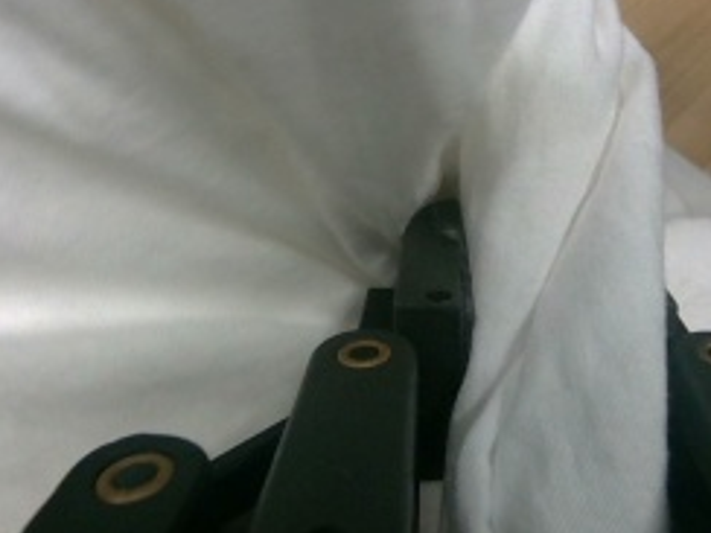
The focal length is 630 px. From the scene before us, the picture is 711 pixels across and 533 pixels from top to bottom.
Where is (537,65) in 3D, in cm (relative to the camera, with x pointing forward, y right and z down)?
(9.3, 2.8, -3.1)

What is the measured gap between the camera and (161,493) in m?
0.06

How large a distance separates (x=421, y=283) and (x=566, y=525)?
1.39 inches

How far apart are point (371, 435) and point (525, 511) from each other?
0.93 inches

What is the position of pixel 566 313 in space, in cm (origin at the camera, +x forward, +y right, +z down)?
(7.8, 2.7, 0.6)

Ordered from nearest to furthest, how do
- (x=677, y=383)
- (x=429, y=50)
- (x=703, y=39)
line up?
(x=677, y=383), (x=429, y=50), (x=703, y=39)

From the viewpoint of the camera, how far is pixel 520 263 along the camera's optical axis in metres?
0.08

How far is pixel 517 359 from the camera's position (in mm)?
80

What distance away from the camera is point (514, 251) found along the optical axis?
8.4cm

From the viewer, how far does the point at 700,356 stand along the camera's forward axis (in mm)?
69

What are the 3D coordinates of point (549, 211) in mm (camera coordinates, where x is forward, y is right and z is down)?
(84, 27, -8)

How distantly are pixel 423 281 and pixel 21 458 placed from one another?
5.11 inches

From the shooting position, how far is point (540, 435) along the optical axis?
74mm

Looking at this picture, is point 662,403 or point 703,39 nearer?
point 662,403

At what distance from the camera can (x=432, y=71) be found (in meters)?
0.10

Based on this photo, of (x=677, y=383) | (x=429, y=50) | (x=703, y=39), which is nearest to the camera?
(x=677, y=383)

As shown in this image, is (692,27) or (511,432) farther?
(692,27)

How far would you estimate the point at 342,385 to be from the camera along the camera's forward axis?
7.0 centimetres

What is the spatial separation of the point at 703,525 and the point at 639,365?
0.059 feet

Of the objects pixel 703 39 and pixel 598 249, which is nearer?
pixel 598 249

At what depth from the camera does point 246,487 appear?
7.0 centimetres
